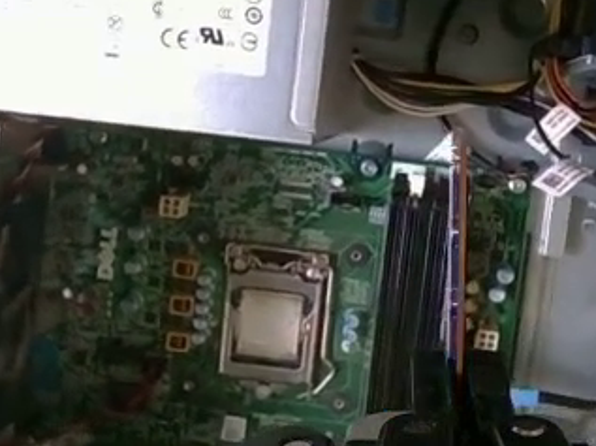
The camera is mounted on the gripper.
Would you say the processor socket is narrower than 3 centimetres?
No

Tell me the move, in the camera's own directions (left/right, up/down, forward/back), that brings the green motherboard at [217, 275] to where the processor socket at [275, 300] is. In cm, please.
2.9 centimetres right / 1.1 centimetres down / 0.3 centimetres back

